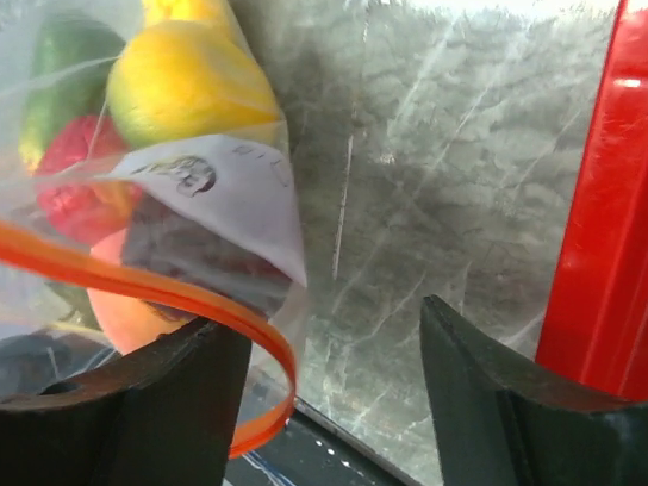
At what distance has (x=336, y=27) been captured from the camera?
23.0cm

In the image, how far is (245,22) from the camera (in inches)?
10.62

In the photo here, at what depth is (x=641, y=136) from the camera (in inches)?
3.70

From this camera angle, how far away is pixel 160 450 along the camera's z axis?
0.08 meters

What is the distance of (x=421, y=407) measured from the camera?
0.847 ft

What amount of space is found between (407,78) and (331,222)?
0.295 feet

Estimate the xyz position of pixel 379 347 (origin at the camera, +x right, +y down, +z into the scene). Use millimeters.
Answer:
(32, 60, 267)

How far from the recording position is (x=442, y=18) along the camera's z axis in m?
0.19

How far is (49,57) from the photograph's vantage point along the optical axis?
25.0 cm

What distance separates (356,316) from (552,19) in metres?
0.18

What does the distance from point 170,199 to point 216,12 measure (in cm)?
13.7

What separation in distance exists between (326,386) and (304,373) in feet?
0.07

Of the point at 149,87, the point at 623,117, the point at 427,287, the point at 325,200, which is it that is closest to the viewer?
the point at 623,117

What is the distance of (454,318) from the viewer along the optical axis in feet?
0.38

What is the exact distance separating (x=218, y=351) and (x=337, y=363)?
19.2 centimetres

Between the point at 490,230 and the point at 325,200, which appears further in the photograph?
the point at 325,200

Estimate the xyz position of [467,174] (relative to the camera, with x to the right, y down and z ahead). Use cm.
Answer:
(6.4, -3.0, 20.4)

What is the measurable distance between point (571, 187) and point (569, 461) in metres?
0.15

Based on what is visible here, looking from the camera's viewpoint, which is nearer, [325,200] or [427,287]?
[427,287]

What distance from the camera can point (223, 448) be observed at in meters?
0.12

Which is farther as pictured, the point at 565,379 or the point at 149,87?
the point at 149,87

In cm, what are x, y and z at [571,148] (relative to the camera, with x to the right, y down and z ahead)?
(9.4, -3.6, 17.3)

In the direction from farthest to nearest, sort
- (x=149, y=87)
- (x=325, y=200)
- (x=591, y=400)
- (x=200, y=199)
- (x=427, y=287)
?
(x=325, y=200) > (x=427, y=287) > (x=149, y=87) > (x=200, y=199) > (x=591, y=400)
